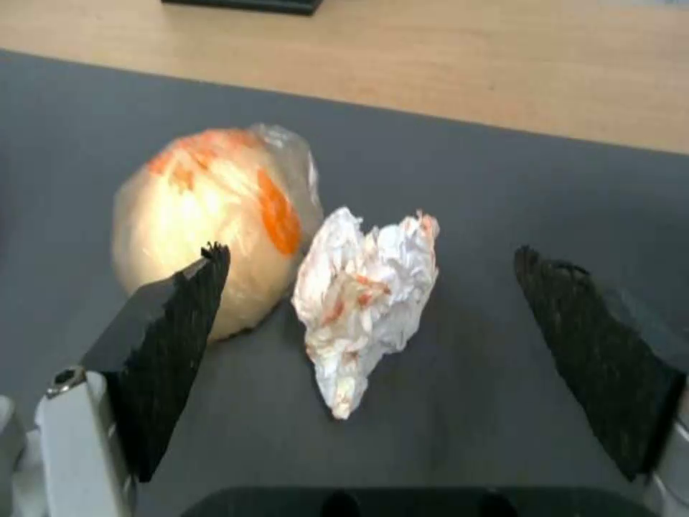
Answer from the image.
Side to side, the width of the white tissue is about 2.3 in.
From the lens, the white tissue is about 5.1 in away.
